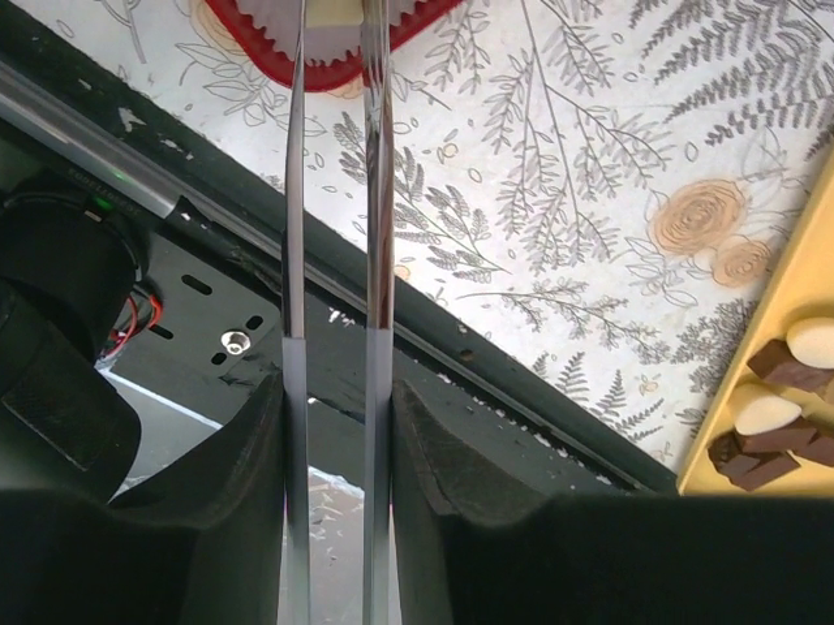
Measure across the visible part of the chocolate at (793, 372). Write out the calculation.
Physical span: about 3.8 cm
Edge pixels: (758, 352), (820, 387)
Span in pixels = sqrt((820 - 758)^2 + (387 - 352)^2) = 71 px
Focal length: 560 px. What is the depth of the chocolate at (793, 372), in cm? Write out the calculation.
Distance = focal length * physical span / span in pixels = 560 * 3.8 / 71 = 30.0 cm
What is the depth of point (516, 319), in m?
0.297
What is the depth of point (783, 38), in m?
0.203
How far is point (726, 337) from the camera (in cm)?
30.3
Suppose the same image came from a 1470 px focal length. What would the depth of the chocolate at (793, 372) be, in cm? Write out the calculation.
Distance = focal length * physical span / span in pixels = 1470 * 3.8 / 71 = 78.7 cm
